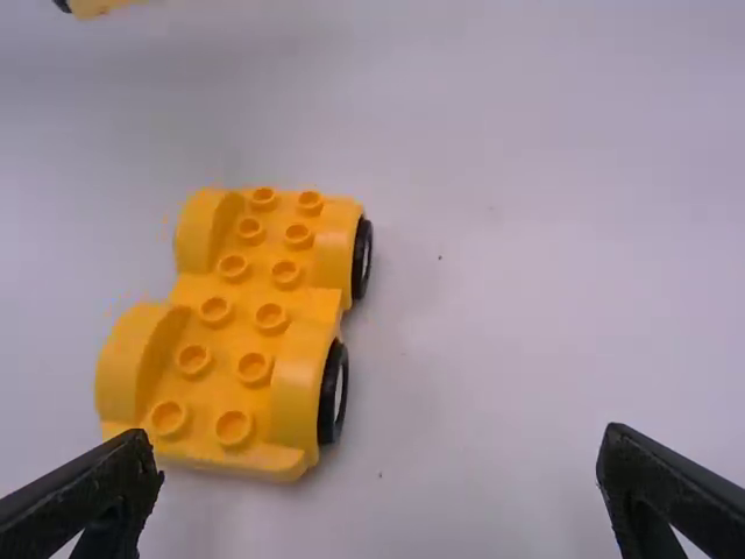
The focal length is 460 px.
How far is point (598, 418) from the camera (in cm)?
13.3
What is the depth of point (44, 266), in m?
0.168
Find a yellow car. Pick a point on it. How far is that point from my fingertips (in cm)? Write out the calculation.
Where the fingertips would meet: pixel (377, 452), depth ≈ 9.5 cm
Yellow car: pixel (241, 331), depth ≈ 12.6 cm
Ahead = object depth - fingertip depth = 12.6 - 9.5 = 3.1 cm
Right of the fingertips ≈ -3.7 cm
Down from the fingertips ≈ -2.2 cm
Distance = √(ahead² + right² + down²) = √(3.1² + (-3.7)² + (-2.2)²) = 5.3 cm
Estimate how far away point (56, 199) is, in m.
0.189
